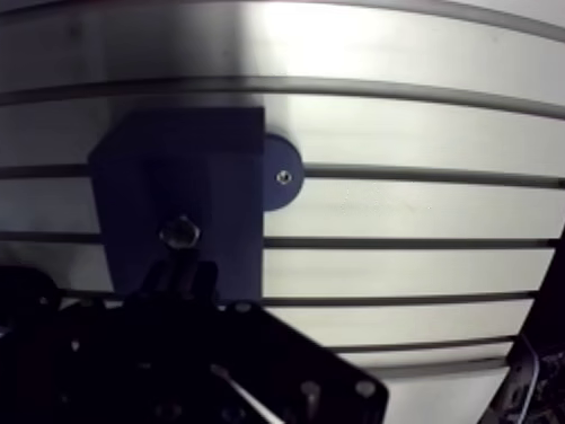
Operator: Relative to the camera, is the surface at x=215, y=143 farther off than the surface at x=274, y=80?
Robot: no
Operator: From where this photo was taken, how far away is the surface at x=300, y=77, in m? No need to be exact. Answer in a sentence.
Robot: The camera is 0.23 m from the surface at x=300, y=77.
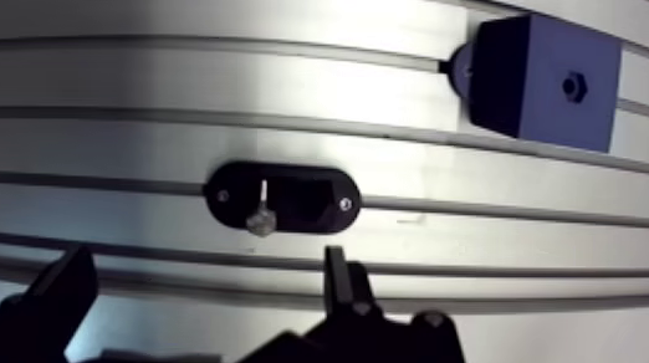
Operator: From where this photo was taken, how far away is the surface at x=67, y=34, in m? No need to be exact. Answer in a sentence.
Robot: The camera is 0.28 m from the surface at x=67, y=34.
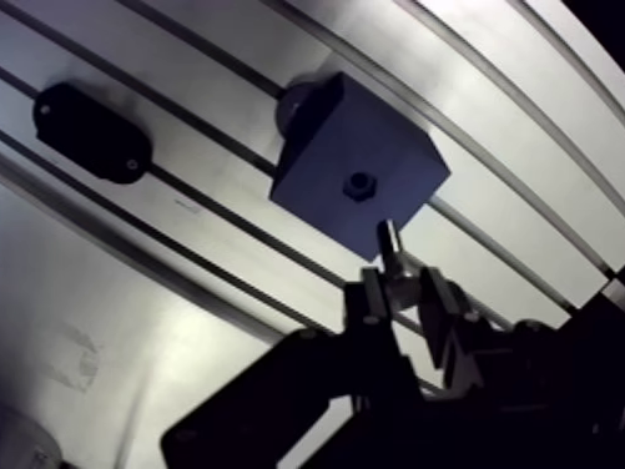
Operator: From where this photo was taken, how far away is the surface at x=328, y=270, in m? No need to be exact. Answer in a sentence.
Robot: The camera is 0.39 m from the surface at x=328, y=270.
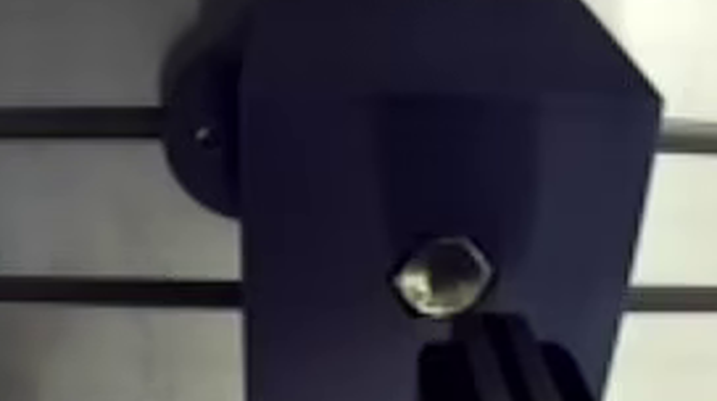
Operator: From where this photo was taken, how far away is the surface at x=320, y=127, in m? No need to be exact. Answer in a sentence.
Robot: The camera is 0.17 m from the surface at x=320, y=127.
